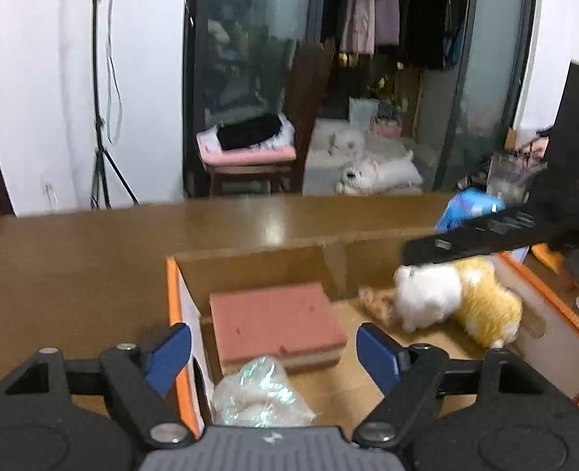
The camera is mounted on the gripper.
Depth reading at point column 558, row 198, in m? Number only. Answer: 0.13
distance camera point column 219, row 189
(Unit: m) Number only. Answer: 1.47
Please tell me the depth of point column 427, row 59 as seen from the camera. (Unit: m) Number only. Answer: 2.83
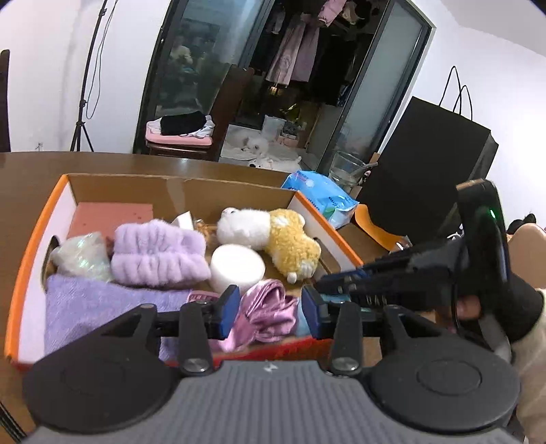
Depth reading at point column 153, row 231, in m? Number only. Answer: 0.22
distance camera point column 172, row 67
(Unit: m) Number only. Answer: 1.40
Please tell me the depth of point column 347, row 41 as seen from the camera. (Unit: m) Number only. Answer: 2.49
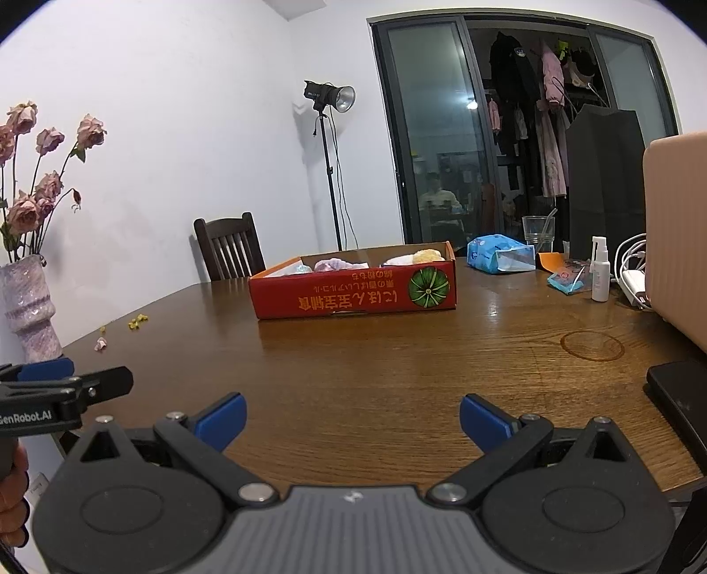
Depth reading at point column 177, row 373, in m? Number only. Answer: 0.37
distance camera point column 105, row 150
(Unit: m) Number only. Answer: 0.67
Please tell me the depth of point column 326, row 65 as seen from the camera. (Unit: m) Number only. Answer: 1.75
